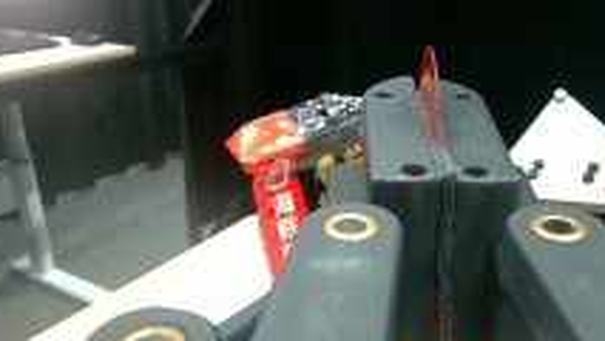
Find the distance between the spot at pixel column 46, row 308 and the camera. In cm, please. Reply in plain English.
Along the camera's viewing axis, the spot at pixel column 46, row 308 is 186.8 centimeters out.

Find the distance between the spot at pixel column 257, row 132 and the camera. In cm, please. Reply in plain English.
Along the camera's viewing axis, the spot at pixel column 257, row 132 is 45.6 centimeters out.

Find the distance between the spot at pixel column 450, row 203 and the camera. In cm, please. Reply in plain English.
Along the camera's viewing axis, the spot at pixel column 450, row 203 is 8.6 centimeters out.

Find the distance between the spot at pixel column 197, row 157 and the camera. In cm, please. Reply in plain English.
Along the camera's viewing axis, the spot at pixel column 197, row 157 is 165.7 centimeters out.

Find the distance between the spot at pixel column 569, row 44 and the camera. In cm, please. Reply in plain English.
Along the camera's viewing axis, the spot at pixel column 569, row 44 is 109.0 centimeters out.

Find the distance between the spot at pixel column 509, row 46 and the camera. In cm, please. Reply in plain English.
Along the camera's viewing axis, the spot at pixel column 509, row 46 is 116.1 centimeters out.

